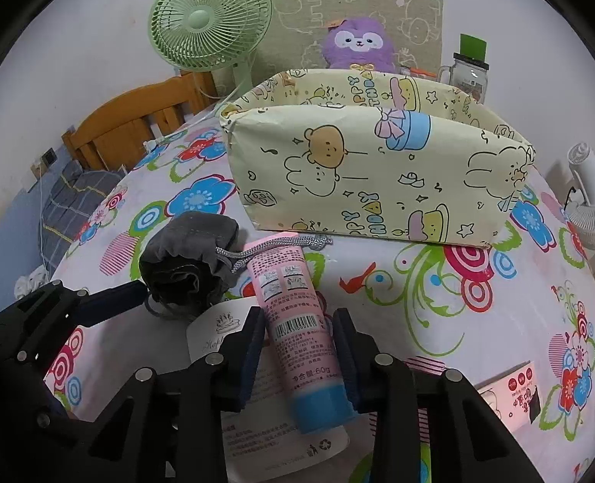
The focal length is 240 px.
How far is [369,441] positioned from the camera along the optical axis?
3.41 inches

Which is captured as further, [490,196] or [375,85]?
[375,85]

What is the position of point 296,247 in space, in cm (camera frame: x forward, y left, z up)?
(16.2, 0.1, -0.4)

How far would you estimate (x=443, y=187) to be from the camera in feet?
0.382

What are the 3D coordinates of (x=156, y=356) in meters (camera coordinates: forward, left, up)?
(0.128, 0.098, -0.078)

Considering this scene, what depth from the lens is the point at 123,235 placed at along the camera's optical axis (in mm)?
217

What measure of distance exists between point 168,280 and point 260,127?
0.100 m

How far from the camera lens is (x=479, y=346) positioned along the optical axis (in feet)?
0.353

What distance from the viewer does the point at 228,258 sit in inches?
5.91

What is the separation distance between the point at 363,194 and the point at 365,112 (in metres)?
0.050

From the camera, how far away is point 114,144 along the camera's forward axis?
67.2 cm

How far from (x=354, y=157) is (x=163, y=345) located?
16.9cm

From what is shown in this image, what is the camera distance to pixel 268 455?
0.262ft

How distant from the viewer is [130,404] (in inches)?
1.87

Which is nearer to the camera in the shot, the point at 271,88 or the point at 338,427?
the point at 338,427

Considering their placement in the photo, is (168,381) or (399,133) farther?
(399,133)

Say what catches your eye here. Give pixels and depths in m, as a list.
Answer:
- tube [296, 318]: 0.114 m

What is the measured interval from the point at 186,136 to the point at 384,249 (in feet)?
1.297
